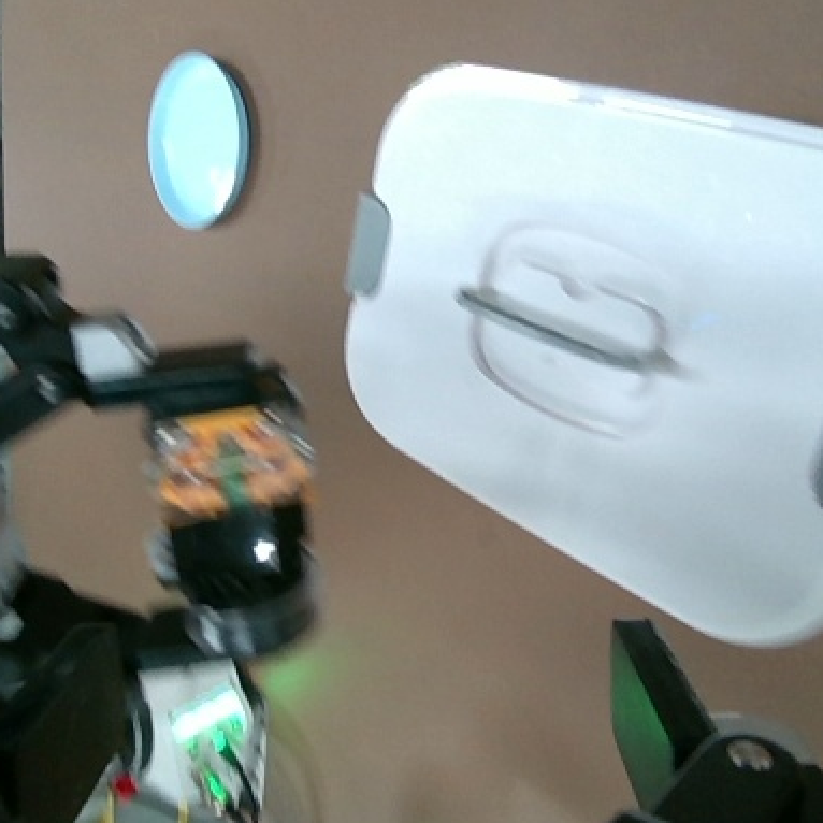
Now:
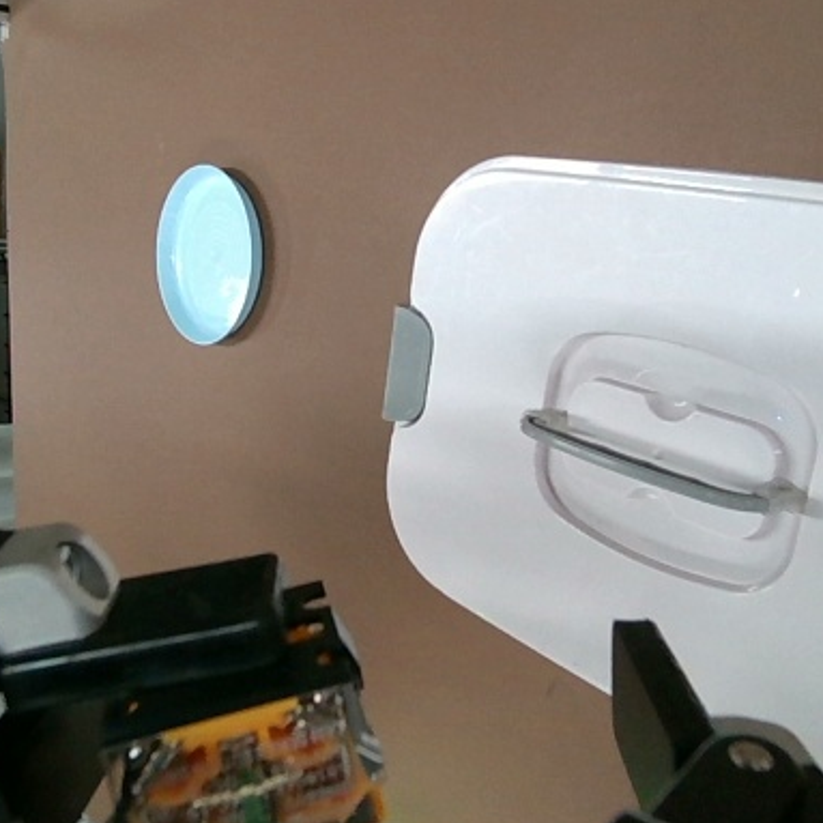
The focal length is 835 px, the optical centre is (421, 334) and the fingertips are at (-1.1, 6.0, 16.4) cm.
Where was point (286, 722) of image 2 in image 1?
[254, 426]
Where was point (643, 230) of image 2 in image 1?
[569, 139]
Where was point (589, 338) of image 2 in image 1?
[520, 228]
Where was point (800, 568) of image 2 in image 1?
[663, 419]
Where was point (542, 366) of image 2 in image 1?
[479, 250]
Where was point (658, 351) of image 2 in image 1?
[573, 242]
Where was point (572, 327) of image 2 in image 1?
[506, 219]
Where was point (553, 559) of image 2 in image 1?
[479, 413]
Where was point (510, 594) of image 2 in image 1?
[445, 445]
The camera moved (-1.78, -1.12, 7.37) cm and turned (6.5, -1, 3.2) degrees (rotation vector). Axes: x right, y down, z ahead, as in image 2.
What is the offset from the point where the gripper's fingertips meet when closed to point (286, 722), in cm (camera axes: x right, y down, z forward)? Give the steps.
In image 1: (254, 426)
Lens distortion: small
Without the rotation = (254, 426) rotated by (-6.5, 1, -3.2) degrees = (274, 532)
Parallax in y = 532 - 722 = -190 px
Pixels from centre = 532 - 334 = 198 px
Depth = (focal length * move down - pixels from centre * move ahead) / parallax = (835 * (-1.12) - 198 * 7.37) / (-190) = (-935.2 - 1459.26) / (-190) = -2394.46 / (-190) = 12.6 cm
Right of the camera = (x - centre x) * depth / focal length = (286 - 421) * 12.6 / 835 = -2.0 cm
Down from the camera = (y - centre y) * depth / focal length = (722 - 334) * 12.6 / 835 = 5.9 cm
From the fingertips = (right, down, depth) - fingertips = (-2.0, 5.9, 12.6) - (-1.1, 6.0, 16.4) = (-0.9, -0.1, -3.8) cm
Between the fingers? maybe
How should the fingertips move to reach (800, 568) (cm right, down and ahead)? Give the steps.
In image 1: (663, 419)
Lens distortion: small
Without the rotation = (663, 419) rotated by (-6.5, 1, -3.2) degrees = (690, 502)
Parallax in x = 690 - 800 = -110 px
Pixels from centre = 690 - 421 = 269 px
Depth = (focal length * move right - pixels from centre * move ahead) / parallax = (835 * (-1.78) - 269 * 7.37) / (-110) = (-1486.3 - 1982.53) / (-110) = -3468.83 / (-110) = 31.5 cm
Right of the camera = (x - centre x) * depth / focal length = (800 - 421) * 31.5 / 835 = 14.3 cm
Down from the camera = (y - centre y) * depth / focal length = (568 - 334) * 31.5 / 835 = 8.8 cm
From the fingertips = (right, down, depth) - fingertips = (14.3, 8.8, 31.5) - (-1.1, 6.0, 16.4) = (15.4, 2.8, 15.1) cm
Between the fingers? no
